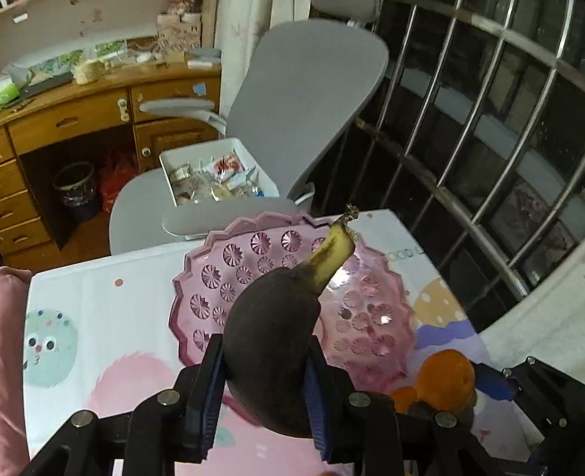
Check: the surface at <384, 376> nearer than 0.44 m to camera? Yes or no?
Yes.
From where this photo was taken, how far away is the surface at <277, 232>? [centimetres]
It's about 38.8 cm away.
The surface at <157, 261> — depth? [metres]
0.379 m, roughly.
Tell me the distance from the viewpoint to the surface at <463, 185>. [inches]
20.7 in, roughly.
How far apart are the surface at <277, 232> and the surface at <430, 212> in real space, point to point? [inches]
My estimate is 15.9 in.
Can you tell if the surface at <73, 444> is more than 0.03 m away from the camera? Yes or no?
Yes.
